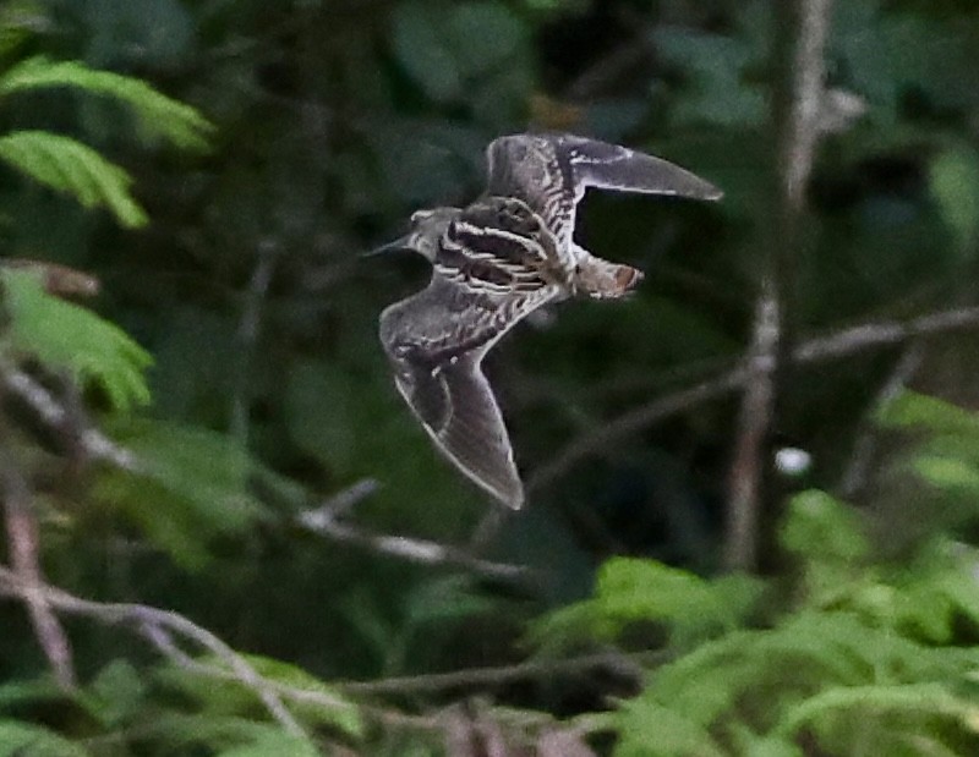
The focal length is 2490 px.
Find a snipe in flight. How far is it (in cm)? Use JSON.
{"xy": [506, 281], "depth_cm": 168.4}
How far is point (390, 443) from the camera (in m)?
1.853
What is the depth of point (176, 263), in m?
1.896
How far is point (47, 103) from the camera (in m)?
1.794
